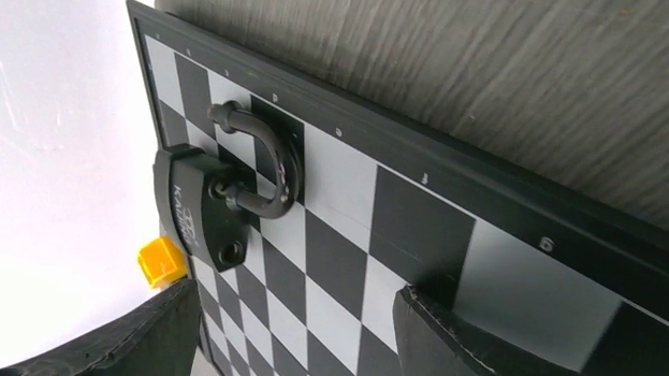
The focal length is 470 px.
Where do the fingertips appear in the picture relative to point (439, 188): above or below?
below
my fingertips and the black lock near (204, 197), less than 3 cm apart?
no
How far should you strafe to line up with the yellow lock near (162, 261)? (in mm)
left 121 mm
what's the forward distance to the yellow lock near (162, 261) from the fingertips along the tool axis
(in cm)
15.6 cm
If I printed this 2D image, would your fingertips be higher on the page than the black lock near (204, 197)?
no
